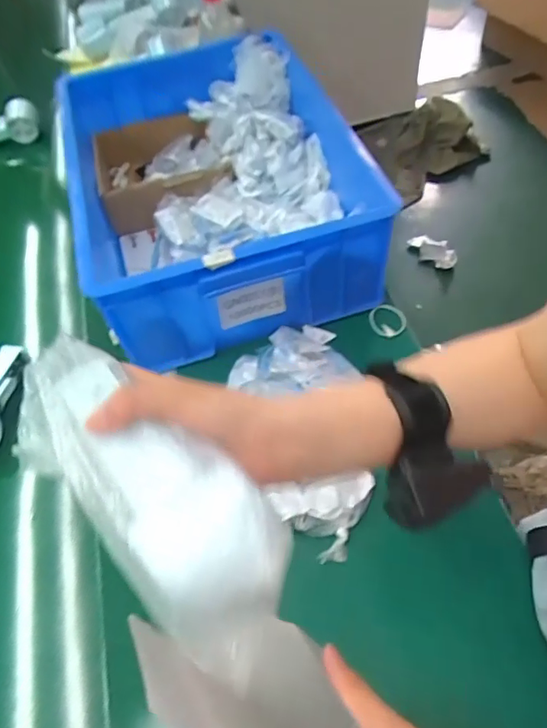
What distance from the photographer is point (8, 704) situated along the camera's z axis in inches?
34.76

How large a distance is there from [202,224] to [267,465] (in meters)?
0.495

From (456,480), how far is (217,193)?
1.814 ft

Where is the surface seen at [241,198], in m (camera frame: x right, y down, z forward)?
(-0.045, -0.234, 0.741)

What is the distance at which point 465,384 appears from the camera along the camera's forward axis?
0.342 metres

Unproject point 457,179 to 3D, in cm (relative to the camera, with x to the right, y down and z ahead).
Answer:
(68.8, -69.1, 196.8)

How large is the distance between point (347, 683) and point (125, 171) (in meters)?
0.786

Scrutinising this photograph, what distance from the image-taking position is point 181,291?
550mm

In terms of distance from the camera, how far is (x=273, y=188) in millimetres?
737

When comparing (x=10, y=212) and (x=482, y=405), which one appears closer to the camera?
(x=482, y=405)

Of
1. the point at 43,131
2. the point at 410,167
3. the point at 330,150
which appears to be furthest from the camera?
the point at 410,167

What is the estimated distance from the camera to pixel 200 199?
72.5 centimetres

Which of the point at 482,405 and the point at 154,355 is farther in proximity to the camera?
the point at 154,355

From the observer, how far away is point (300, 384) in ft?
1.917

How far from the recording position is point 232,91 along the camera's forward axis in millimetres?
774

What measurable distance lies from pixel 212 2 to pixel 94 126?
257 mm

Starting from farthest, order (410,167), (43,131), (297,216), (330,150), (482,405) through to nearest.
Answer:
(410,167) → (43,131) → (330,150) → (297,216) → (482,405)

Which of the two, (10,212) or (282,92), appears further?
(10,212)

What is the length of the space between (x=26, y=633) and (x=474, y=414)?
83.4cm

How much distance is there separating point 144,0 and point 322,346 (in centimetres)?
77.0

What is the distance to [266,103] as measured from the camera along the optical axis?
0.763m

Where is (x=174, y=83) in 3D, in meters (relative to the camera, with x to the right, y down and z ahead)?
(-0.149, -0.423, 0.791)

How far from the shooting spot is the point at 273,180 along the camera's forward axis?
2.406 ft
